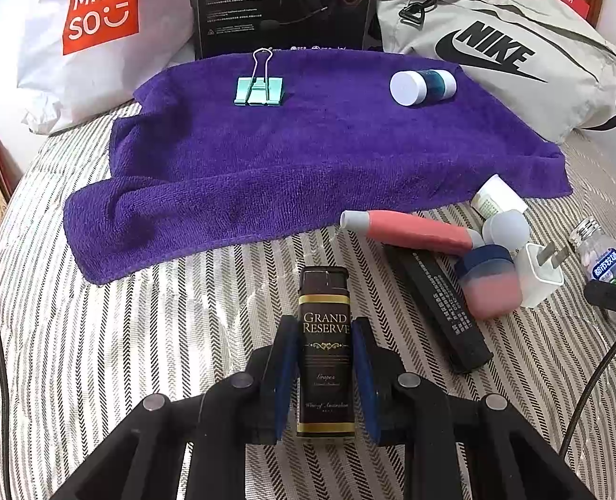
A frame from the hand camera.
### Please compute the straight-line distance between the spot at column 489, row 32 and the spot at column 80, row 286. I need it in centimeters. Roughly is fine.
About 46cm apart.

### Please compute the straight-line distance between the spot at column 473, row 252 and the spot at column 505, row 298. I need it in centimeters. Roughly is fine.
About 3cm apart.

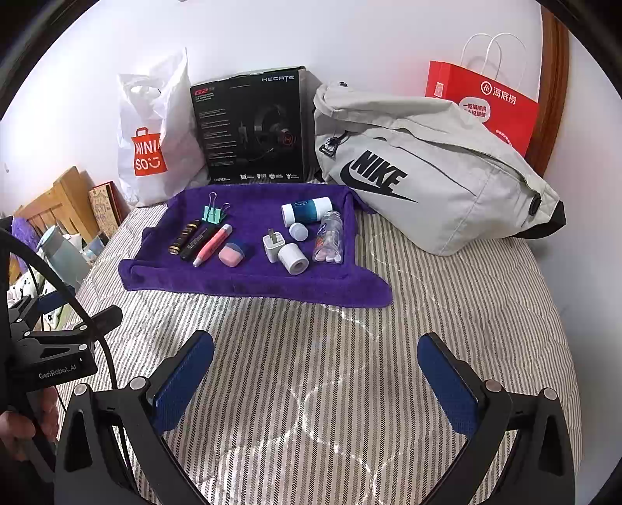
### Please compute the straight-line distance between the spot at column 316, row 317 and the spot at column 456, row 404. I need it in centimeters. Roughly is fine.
About 22cm apart.

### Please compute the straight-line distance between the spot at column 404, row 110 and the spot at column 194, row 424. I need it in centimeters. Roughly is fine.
About 49cm apart.

